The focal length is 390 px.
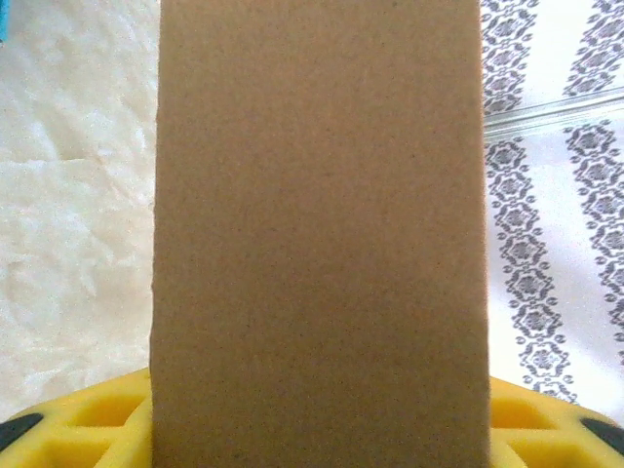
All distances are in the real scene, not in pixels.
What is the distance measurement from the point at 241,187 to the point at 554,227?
730 millimetres

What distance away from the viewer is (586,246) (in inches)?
24.35

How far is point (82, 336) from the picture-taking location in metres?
0.24

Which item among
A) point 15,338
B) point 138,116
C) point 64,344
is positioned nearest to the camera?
point 15,338

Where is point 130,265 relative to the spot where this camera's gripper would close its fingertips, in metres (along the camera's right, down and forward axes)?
(-0.133, -0.013, 0.194)

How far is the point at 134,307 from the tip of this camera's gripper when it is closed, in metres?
0.23

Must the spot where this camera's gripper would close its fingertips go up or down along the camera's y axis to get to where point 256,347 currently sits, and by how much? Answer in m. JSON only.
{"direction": "up", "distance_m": 0.018}

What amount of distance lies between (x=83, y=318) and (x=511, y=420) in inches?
10.03

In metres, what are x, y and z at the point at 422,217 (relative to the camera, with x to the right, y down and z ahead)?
(0.017, -0.003, 0.054)

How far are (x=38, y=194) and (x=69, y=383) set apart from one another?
4.60 inches

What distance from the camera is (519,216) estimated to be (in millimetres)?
672

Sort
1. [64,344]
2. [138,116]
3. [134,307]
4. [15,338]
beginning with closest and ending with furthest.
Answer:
[15,338]
[64,344]
[134,307]
[138,116]

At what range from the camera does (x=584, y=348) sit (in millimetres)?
581

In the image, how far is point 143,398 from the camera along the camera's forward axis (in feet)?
0.23

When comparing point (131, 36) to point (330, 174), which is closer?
point (330, 174)

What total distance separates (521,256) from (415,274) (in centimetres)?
69.7

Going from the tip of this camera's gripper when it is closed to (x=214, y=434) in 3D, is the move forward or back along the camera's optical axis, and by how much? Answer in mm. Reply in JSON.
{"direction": "back", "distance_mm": 37}

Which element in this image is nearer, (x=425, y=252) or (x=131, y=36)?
(x=425, y=252)

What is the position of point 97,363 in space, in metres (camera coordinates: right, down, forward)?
(-0.138, 0.083, 0.251)

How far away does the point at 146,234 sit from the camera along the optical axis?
308 millimetres

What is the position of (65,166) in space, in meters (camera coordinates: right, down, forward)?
(-0.157, -0.047, 0.249)

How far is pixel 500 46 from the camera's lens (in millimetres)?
554

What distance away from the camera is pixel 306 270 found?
0.181ft

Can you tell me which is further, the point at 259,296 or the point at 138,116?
the point at 138,116

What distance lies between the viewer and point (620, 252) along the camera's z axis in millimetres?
596

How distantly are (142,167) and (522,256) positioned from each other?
0.61 m

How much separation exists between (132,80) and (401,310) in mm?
334
